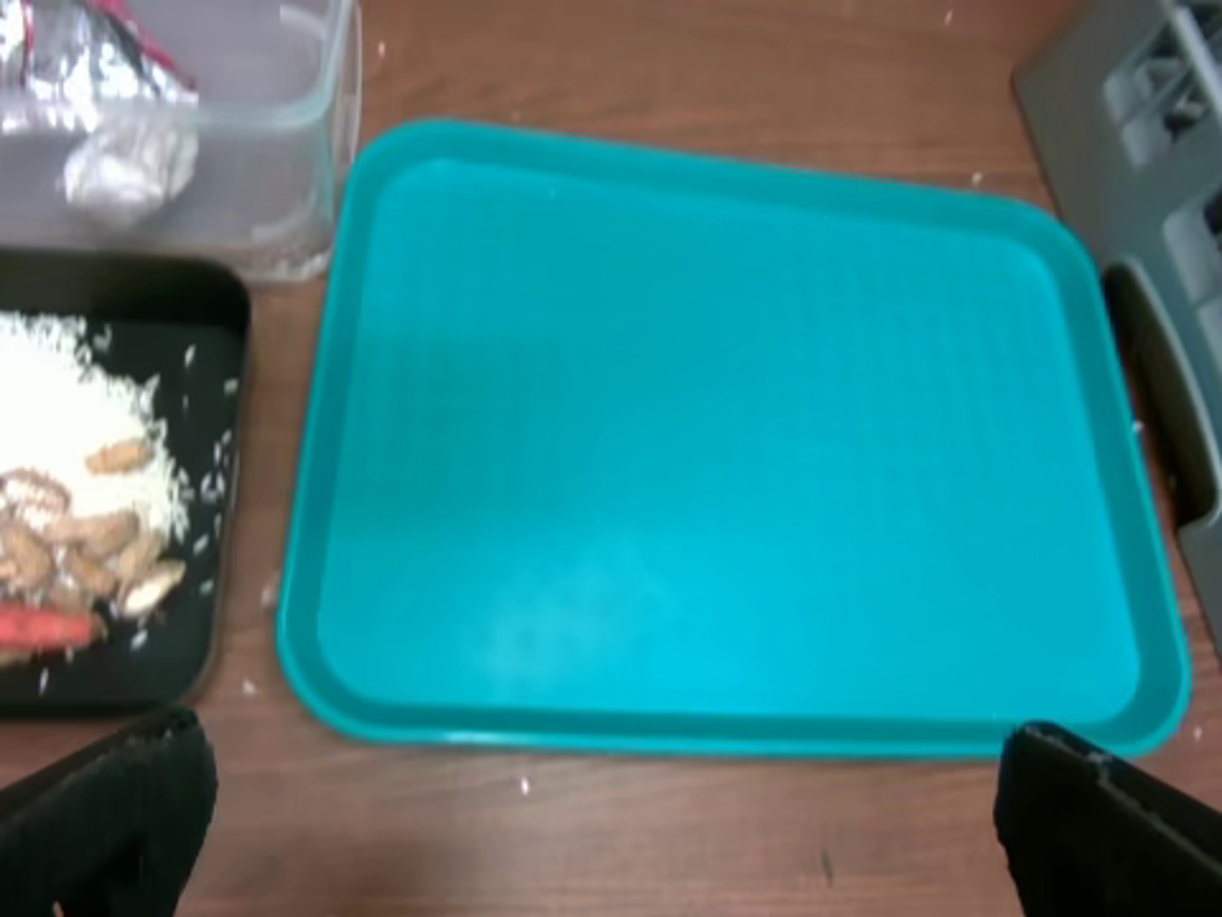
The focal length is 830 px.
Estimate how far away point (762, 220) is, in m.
0.454
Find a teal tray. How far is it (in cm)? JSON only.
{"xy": [726, 513], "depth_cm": 38.7}
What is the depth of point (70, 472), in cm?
33.6
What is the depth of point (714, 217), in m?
0.449
